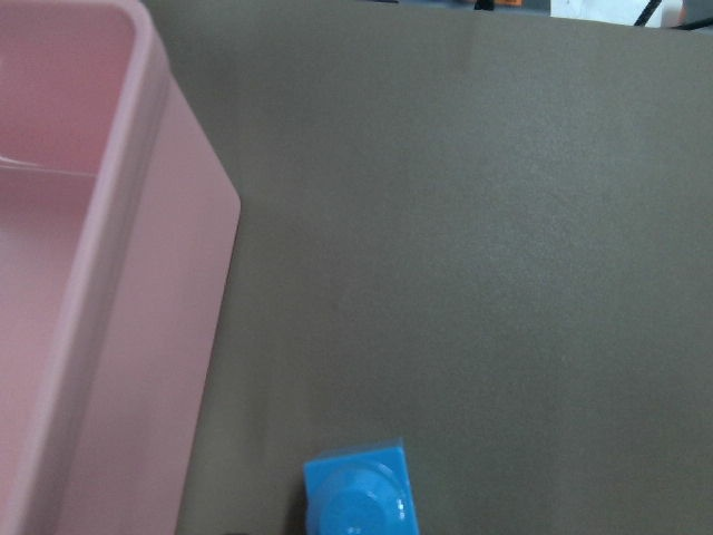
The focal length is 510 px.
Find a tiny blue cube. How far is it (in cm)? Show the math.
Location: (358, 485)
Edges: (306, 491), (410, 487)
Size in pixels = sqrt((410 - 306)^2 + (491 - 487)^2) = 104 px
Actual size ≈ 3.1 cm
Depth = focal length * actual size / size in pixels = 510 * 3.1 / 104 = 15.2 cm
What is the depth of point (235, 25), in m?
0.245
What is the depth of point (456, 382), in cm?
19.6
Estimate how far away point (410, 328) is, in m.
0.203
